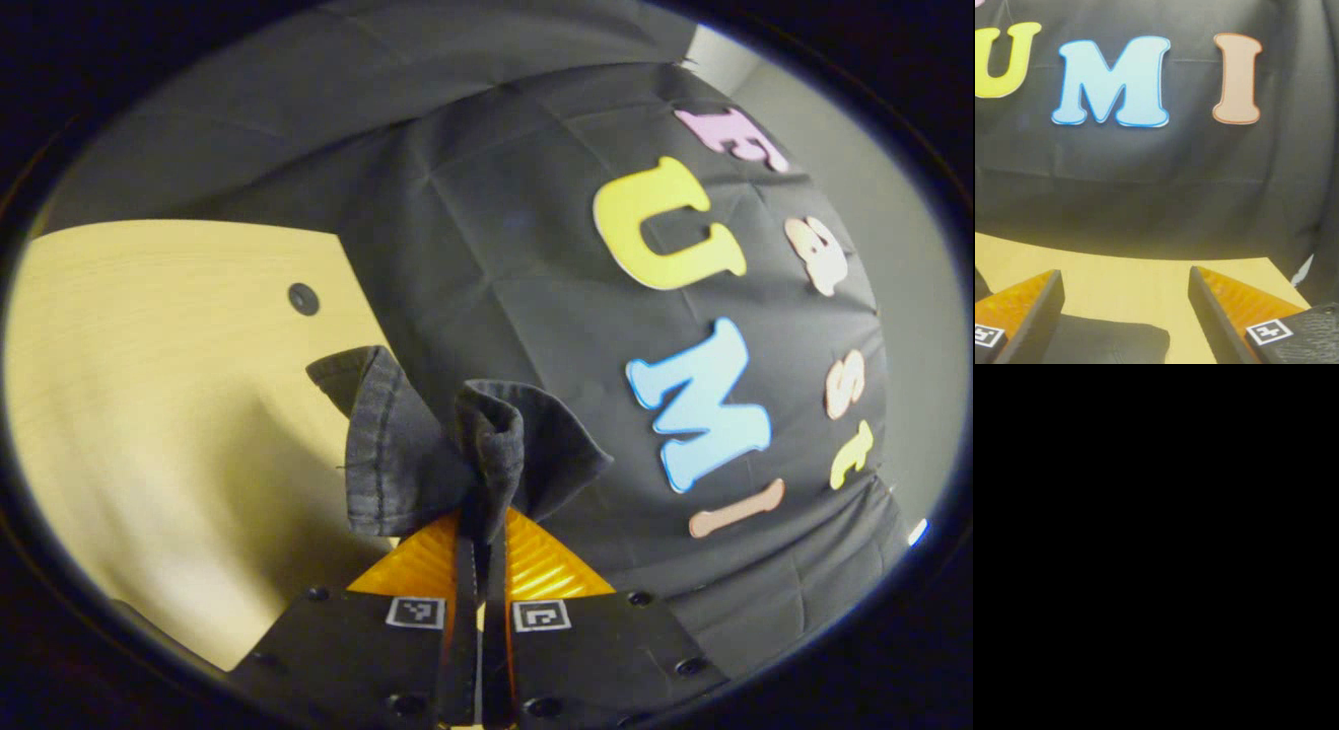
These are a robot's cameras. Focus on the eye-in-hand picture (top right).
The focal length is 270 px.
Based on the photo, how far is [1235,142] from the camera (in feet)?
2.737

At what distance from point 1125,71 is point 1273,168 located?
599mm

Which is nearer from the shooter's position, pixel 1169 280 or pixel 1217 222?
pixel 1169 280

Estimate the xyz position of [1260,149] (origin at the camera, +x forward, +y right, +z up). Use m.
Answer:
(0.838, 0.344, 0.118)

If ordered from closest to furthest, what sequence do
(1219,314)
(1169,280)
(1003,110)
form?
(1219,314)
(1169,280)
(1003,110)

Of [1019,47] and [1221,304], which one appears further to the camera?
[1019,47]

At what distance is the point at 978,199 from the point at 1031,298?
0.993 meters

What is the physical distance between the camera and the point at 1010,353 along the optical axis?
0.196 feet

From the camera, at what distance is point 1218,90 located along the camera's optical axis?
0.807m

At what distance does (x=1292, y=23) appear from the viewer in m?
0.754

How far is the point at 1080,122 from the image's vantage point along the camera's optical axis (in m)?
0.793

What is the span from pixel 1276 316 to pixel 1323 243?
3.004 ft

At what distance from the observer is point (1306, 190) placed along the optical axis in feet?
2.733

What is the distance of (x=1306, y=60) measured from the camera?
2.504ft

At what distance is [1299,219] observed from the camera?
852 millimetres

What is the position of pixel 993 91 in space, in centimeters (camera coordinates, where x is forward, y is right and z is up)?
(79.6, -59.1, 38.0)

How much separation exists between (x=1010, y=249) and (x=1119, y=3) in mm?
997

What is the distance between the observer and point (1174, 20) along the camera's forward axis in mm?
759

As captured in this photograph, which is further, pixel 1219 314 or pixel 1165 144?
pixel 1165 144

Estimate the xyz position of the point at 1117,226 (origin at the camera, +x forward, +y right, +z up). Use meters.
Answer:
(0.852, -0.126, -0.164)

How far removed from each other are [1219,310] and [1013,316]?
0.288 feet

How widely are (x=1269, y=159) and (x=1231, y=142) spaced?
14.9 centimetres

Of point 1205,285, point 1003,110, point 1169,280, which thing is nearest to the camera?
point 1205,285
